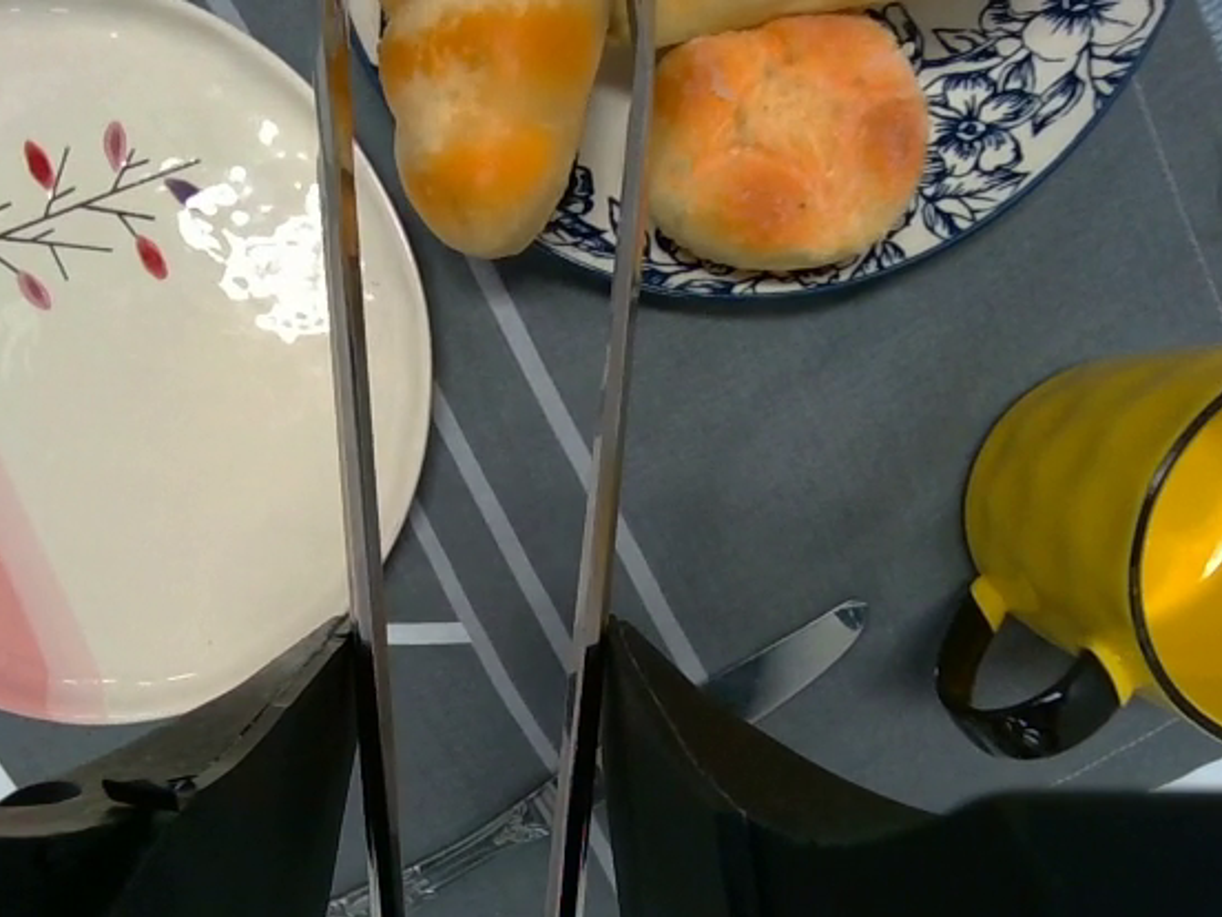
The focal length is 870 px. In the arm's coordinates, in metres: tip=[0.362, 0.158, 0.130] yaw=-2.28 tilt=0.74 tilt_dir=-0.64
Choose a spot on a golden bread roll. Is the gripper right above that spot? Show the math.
Golden bread roll: at (481, 111)
Where the gripper would land: (518, 545)
Gap right in the picture ≈ -0.006 m
Gap up in the picture ≈ 0.103 m
Picture right, in the arm's axes = (cos(yaw), sin(yaw)) = (cos(-2.28), sin(-2.28)) = (-0.651, -0.759)
Picture up, in the arm's axes = (-sin(yaw), cos(yaw)) = (0.759, -0.651)
Move = gap right · picture right + gap up · picture up = -0.006 · (-0.651, -0.759) + 0.103 · (0.759, -0.651) = (0.082, -0.062) m
Goal = tip + move = (0.362, 0.158) + (0.082, -0.062) = (0.444, 0.096) m
Distance to move = √(0.082² + (-0.062)²) = 0.103 m
Lined up (within 0.02 m)? 0.103 ≥ 0.02, so no
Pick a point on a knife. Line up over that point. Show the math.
Knife: at (791, 654)
Where the gripper would land: (518, 545)
Gap right in the picture ≈ 0.083 m
Gap up in the picture ≈ -0.032 m
Picture right, in the arm's axes = (cos(yaw), sin(yaw)) = (cos(-2.28), sin(-2.28)) = (-0.651, -0.759)
Picture up, in the arm's axes = (-sin(yaw), cos(yaw)) = (0.759, -0.651)
Move = gap right · picture right + gap up · picture up = 0.083 · (-0.651, -0.759) + (-0.032) · (0.759, -0.651) = (-0.078, -0.042) m
Goal = tip + move = (0.362, 0.158) + (-0.078, -0.042) = (0.284, 0.116) m
Distance to move = √((-0.078)² + (-0.042)²) = 0.089 m
Lined up to begin with (within 0.02 m)? 0.089 ≥ 0.02, so no
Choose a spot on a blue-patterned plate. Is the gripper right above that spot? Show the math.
Blue-patterned plate: at (1048, 87)
Where the gripper would land: (518, 545)
Gap right in the picture ≈ 0.136 m
Gap up in the picture ≈ 0.125 m
Picture right, in the arm's axes = (cos(yaw), sin(yaw)) = (cos(-2.28), sin(-2.28)) = (-0.651, -0.759)
Picture up, in the arm's axes = (-sin(yaw), cos(yaw)) = (0.759, -0.651)
Move = gap right · picture right + gap up · picture up = 0.136 · (-0.651, -0.759) + 0.125 · (0.759, -0.651) = (0.006, -0.185) m
Goal = tip + move = (0.362, 0.158) + (0.006, -0.185) = (0.368, -0.027) m
Distance to move = √(0.006² + (-0.185)²) = 0.185 m
Lined up (within 0.02 m)? 0.185 ≥ 0.02, so no
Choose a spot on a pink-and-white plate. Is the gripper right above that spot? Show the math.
Pink-and-white plate: at (76, 377)
Where the gripper would land: (518, 545)
Gap right in the picture ≈ -0.131 m
Gap up in the picture ≈ 0.050 m
Picture right, in the arm's axes = (cos(yaw), sin(yaw)) = (cos(-2.28), sin(-2.28)) = (-0.651, -0.759)
Picture up, in the arm's axes = (-sin(yaw), cos(yaw)) = (0.759, -0.651)
Move = gap right · picture right + gap up · picture up = -0.131 · (-0.651, -0.759) + 0.050 · (0.759, -0.651) = (0.123, 0.067) m
Goal = tip + move = (0.362, 0.158) + (0.123, 0.067) = (0.485, 0.225) m
Distance to move = √(0.123² + 0.067²) = 0.140 m
Lined up (within 0.02 m)? 0.140 ≥ 0.02, so no
